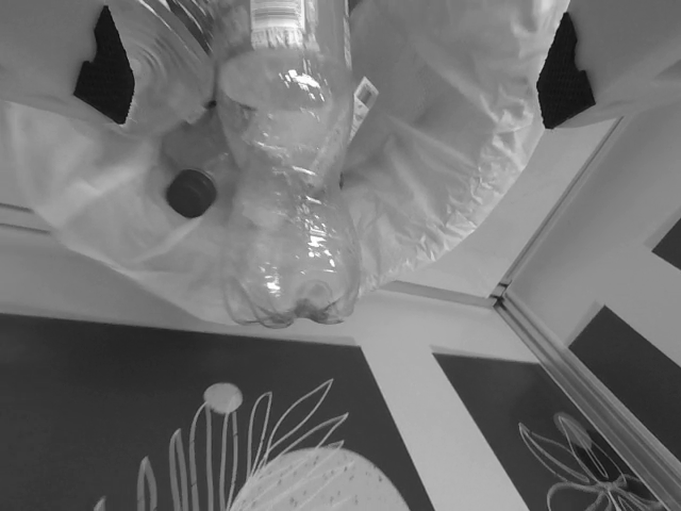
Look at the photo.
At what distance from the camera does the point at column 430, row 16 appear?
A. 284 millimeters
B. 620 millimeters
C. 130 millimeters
A

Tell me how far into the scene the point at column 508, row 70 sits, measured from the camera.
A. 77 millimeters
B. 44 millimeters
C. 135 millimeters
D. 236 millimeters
D

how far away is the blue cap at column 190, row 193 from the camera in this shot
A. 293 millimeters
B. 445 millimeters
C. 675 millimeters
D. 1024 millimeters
A

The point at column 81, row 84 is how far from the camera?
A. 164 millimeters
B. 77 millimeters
B

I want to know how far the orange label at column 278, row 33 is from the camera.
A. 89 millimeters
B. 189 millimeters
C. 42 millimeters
B

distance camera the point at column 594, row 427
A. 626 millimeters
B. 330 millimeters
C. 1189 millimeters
A

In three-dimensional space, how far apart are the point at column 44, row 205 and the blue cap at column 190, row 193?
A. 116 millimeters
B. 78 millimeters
A

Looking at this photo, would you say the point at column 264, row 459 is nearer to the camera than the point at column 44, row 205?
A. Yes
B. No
B

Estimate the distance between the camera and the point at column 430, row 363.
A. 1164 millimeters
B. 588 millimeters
B

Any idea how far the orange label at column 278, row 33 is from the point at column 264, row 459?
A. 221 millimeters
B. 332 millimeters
B

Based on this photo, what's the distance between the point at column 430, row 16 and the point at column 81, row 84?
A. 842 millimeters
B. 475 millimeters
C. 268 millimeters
C

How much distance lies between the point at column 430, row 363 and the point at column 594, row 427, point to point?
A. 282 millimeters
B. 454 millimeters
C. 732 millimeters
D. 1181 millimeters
A

